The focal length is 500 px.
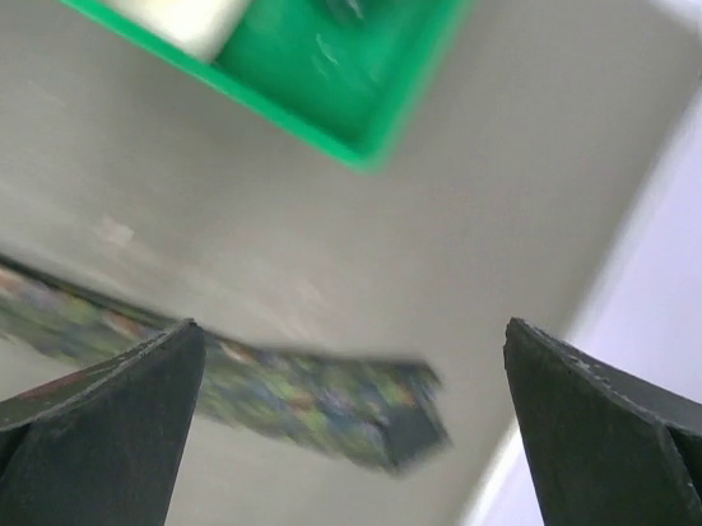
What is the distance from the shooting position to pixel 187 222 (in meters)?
0.39

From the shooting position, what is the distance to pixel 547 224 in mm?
444

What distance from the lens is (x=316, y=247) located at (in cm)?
41.3

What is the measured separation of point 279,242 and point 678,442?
0.36 metres

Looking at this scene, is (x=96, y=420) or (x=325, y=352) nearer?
(x=96, y=420)

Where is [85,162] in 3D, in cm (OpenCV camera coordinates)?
(-19.7, -7.5, 37.4)

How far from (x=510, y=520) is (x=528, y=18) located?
1.462 ft

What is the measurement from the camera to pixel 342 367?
1.417ft

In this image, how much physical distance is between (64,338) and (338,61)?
300 millimetres

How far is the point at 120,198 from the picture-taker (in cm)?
38.2

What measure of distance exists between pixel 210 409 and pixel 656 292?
1.287 ft

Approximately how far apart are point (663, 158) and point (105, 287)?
50.1 cm

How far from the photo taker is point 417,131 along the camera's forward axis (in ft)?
1.35

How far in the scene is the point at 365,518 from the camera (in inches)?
18.04

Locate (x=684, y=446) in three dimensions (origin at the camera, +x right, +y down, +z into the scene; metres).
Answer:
(0.046, 0.025, 0.066)

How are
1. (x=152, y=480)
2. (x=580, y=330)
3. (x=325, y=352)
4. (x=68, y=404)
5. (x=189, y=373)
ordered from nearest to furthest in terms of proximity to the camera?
(x=68, y=404)
(x=152, y=480)
(x=189, y=373)
(x=325, y=352)
(x=580, y=330)

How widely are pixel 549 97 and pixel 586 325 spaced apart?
0.21 m

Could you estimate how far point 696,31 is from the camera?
17.41 inches

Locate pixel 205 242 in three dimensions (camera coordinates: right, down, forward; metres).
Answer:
(-0.114, -0.016, 0.397)

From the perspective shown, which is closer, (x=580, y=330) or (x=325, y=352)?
(x=325, y=352)

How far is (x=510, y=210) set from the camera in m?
0.44

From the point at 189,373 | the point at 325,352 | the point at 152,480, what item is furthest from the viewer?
the point at 325,352

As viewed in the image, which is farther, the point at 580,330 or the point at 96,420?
the point at 580,330
